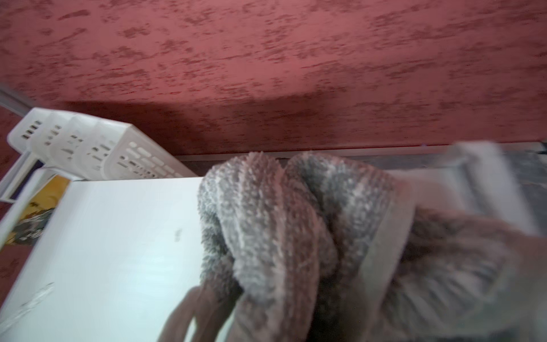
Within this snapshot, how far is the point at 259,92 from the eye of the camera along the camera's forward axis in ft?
1.263

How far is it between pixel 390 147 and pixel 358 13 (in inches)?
13.01

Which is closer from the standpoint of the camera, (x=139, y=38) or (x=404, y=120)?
(x=139, y=38)

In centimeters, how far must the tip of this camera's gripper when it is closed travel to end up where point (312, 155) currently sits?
6.1

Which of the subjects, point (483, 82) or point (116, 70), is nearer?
point (483, 82)

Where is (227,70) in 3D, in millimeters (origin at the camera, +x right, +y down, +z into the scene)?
(-77, -163, 348)

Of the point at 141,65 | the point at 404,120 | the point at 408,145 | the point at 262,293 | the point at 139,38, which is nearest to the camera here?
the point at 262,293

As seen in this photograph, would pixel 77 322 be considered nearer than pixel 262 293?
No

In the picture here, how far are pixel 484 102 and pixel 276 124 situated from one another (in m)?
0.394

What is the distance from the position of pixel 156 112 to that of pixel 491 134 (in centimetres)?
76.7

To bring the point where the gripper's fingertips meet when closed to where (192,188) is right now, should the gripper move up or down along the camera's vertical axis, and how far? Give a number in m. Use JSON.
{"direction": "up", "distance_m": 0.036}

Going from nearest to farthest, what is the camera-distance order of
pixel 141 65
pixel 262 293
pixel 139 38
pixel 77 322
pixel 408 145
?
pixel 262 293, pixel 77 322, pixel 139 38, pixel 141 65, pixel 408 145

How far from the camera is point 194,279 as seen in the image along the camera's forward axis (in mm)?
111

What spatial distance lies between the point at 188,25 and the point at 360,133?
0.399 metres

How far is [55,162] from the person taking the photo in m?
0.384

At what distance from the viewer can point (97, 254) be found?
0.442 ft

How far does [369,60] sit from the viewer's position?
1.003 ft

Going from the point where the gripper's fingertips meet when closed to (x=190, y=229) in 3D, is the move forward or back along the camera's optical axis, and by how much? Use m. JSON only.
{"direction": "forward", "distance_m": 0.030}

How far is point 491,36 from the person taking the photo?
25.8 cm

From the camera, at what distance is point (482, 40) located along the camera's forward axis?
10.38 inches

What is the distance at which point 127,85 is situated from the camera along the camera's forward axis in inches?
16.01

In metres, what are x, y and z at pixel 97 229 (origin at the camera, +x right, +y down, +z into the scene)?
(-0.130, 0.044, 0.144)

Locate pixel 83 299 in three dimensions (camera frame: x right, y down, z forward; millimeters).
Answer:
(-120, 79, 123)

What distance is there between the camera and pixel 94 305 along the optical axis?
0.393 feet

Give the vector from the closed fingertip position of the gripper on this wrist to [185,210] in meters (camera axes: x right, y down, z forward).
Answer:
(-0.059, -0.023, 0.037)

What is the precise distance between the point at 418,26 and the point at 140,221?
0.381 m

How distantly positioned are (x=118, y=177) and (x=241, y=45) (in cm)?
27.9
